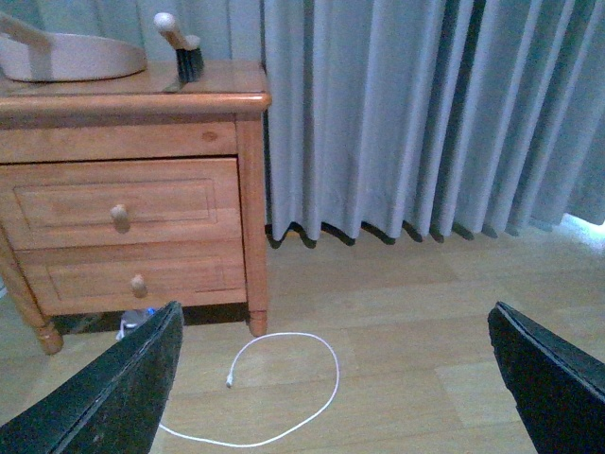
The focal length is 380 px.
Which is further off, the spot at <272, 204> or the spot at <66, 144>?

The spot at <272, 204>

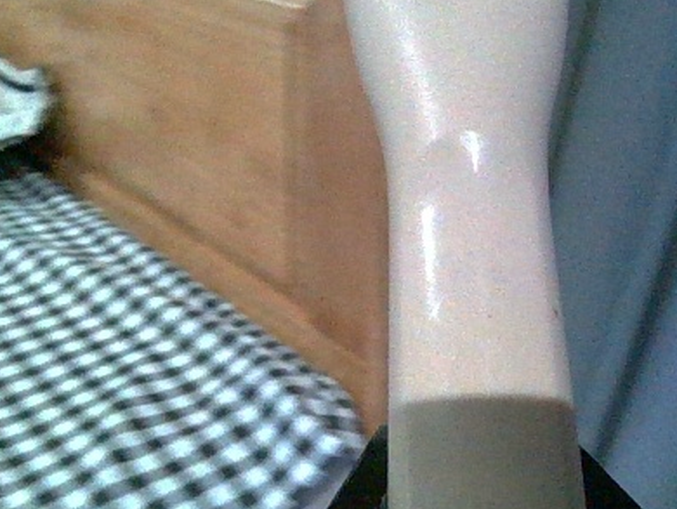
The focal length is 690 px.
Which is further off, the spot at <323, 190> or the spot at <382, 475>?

The spot at <323, 190>

